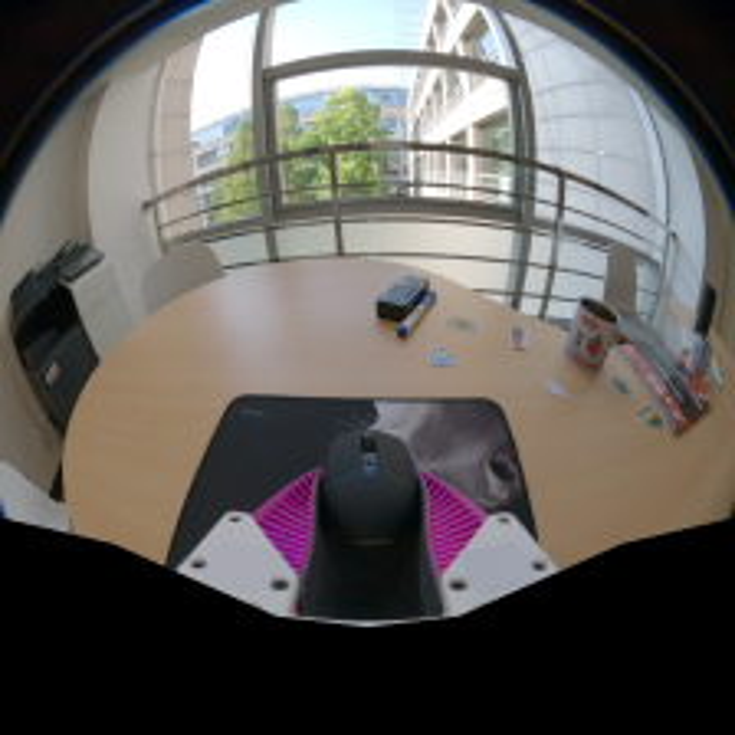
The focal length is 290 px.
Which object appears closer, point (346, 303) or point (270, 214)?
point (346, 303)

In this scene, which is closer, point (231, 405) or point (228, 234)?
point (231, 405)

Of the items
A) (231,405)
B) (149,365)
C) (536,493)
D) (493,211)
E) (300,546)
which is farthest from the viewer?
(493,211)

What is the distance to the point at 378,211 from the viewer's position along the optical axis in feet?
4.72

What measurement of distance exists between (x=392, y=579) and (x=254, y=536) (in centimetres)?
12.5

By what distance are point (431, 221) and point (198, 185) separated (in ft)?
4.79

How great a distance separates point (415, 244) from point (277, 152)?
100.1 cm

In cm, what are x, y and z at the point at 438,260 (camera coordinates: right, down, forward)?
(41.0, -61.8, 156.8)

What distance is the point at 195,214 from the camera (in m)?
1.44

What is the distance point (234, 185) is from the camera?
1.35 metres

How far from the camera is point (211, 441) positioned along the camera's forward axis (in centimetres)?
25.5

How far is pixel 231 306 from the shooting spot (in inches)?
20.39

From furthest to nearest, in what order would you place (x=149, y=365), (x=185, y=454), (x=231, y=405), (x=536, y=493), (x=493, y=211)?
1. (x=493, y=211)
2. (x=149, y=365)
3. (x=231, y=405)
4. (x=185, y=454)
5. (x=536, y=493)

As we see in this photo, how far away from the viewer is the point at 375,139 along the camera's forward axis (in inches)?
46.32

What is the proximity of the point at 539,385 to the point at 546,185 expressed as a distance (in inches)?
63.19

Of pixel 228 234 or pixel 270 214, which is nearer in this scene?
pixel 270 214

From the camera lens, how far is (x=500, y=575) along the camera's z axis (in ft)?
0.20

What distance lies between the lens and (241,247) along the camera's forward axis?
1.62 meters

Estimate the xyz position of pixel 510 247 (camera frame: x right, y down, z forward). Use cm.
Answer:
(86.1, -72.0, 147.8)

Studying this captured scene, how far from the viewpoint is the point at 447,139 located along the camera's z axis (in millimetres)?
1143

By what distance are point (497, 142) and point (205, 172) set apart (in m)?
1.79

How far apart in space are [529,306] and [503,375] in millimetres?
1665

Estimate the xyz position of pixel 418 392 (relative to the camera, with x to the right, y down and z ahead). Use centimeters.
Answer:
(5.5, 2.8, 30.9)
